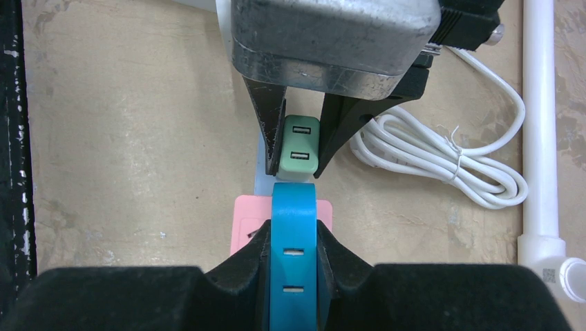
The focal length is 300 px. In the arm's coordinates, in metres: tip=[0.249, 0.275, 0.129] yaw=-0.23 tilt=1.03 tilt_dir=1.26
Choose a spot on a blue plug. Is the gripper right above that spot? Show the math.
Blue plug: pixel (293, 265)
Going straight down, the gripper lands at: (294, 222)
Offset right in the picture ~ -0.005 m
Offset up in the picture ~ -0.017 m
Picture right, in the arm's axes = (cos(yaw), sin(yaw)) = (cos(-0.23), sin(-0.23)) = (0.974, -0.228)
Picture up, in the arm's axes = (-sin(yaw), cos(yaw)) = (0.228, 0.974)
Move = offset right * picture right + offset up * picture up = -0.005 * (0.974, -0.228) + (-0.017) * (0.228, 0.974) = (-0.009, -0.015) m
Target = tip + move = (0.249, 0.275) + (-0.009, -0.015) = (0.240, 0.260) m
Distance to move = sqrt((-0.009)**2 + (-0.015)**2) = 0.017 m
Lined up (within 0.02 m)? 0.017 < 0.02, so yes
